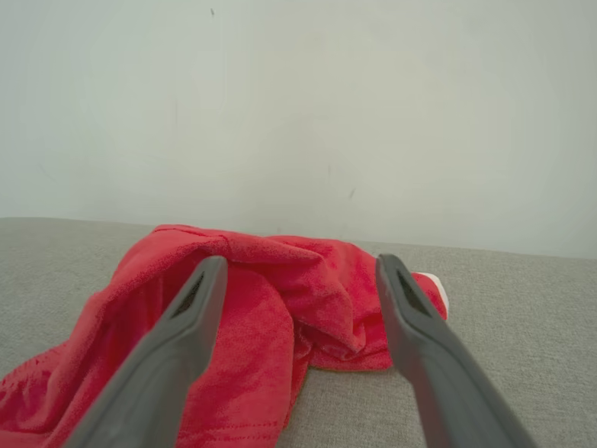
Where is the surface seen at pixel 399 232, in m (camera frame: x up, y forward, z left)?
(-0.012, 0.537, -0.146)

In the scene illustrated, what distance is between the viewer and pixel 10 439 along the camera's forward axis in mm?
139

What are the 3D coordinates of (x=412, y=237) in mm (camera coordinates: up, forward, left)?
(-20, 533, -165)

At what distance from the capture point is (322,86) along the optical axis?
1.647 ft

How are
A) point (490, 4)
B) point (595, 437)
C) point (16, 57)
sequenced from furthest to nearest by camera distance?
point (16, 57) → point (490, 4) → point (595, 437)

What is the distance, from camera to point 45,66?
0.625 m

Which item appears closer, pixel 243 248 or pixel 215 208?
pixel 243 248

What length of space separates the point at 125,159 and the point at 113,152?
0.023 metres

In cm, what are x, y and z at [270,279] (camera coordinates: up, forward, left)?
(-2.7, 18.3, 1.4)

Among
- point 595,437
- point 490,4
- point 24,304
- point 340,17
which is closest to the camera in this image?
point 595,437

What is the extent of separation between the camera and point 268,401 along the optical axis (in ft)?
0.529

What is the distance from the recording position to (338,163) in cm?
53.1

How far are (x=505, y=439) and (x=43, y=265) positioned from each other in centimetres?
42.9

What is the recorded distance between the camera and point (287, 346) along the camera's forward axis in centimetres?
16.9

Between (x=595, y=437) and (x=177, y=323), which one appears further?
(x=595, y=437)

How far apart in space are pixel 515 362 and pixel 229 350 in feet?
0.569

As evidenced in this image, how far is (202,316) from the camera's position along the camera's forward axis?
86mm

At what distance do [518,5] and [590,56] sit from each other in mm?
96

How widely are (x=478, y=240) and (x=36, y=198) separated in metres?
0.798

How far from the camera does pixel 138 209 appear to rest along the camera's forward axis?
26.43 inches

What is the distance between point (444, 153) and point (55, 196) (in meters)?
0.693

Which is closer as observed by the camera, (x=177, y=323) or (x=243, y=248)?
(x=177, y=323)

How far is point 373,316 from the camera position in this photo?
21.5 centimetres
